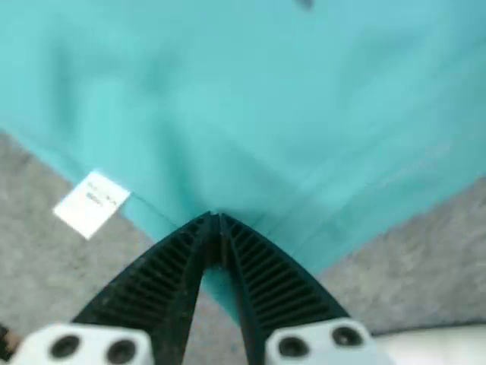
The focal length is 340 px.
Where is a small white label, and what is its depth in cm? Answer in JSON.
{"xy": [91, 203], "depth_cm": 16.3}
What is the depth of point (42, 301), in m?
0.208
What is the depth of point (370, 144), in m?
0.135
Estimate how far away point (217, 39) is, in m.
0.124
